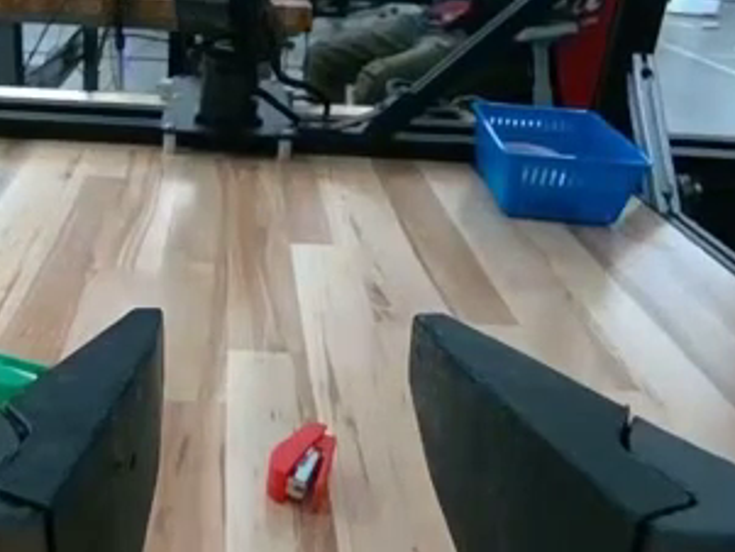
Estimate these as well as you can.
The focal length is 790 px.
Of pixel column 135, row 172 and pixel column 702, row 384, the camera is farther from pixel column 135, row 172.
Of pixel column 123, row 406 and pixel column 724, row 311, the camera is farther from pixel column 724, row 311.
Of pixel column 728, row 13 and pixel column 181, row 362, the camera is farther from pixel column 728, row 13.
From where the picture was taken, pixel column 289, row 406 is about 398 mm away.
